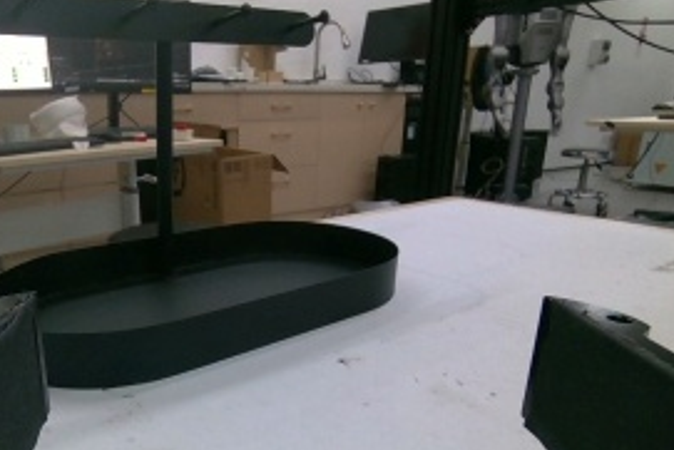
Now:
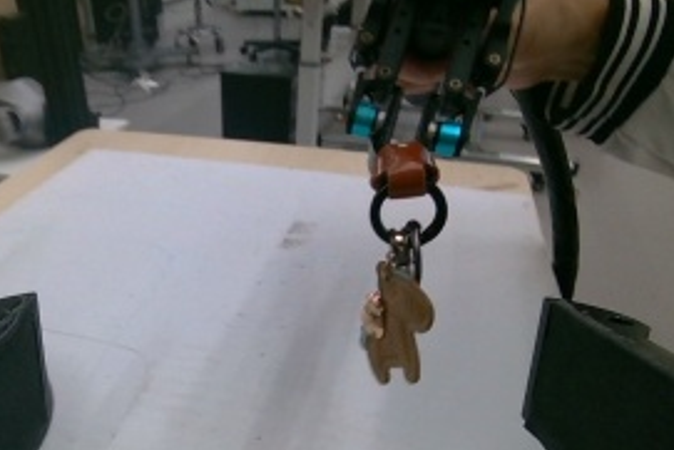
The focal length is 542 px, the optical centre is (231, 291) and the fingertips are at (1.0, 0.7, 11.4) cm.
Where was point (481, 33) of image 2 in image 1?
out of view
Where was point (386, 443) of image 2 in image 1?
out of view
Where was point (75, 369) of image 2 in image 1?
[416, 284]
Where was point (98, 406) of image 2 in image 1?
[432, 303]
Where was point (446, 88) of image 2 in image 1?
out of view
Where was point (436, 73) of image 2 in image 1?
out of view
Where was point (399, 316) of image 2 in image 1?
out of view
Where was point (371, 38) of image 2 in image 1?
out of view
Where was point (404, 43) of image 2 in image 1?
out of view
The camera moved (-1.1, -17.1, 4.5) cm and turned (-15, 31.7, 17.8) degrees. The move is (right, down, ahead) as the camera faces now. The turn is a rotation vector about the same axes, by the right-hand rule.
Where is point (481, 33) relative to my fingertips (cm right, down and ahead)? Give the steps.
Match in image 1: out of view, so can't triangulate
Depth by eye ≈ 25.8 cm
Right of the camera ≈ 12.0 cm
Down from the camera ≈ -12.4 cm
From the fingertips = (right, down, depth) - fingertips = (12.0, -12.4, 25.8) - (1.0, 0.7, 11.4) = (11.0, -13.1, 14.4) cm
Between the fingers? no
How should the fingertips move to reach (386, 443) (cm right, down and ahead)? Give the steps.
Match in image 1: out of view, so can't triangulate
Depth by eye ≈ 30.1 cm
Right of the camera = (x - centre x) * depth / focal length = (386 - 231) * 30.1 / 542 = 8.6 cm
Down from the camera = (y - centre y) * depth / focal length = (443 - 291) * 30.1 / 542 = 8.4 cm
From the fingertips = (right, down, depth) - fingertips = (8.6, 8.4, 30.1) - (1.0, 0.7, 11.4) = (7.6, 7.7, 18.7) cm
Between the fingers? no
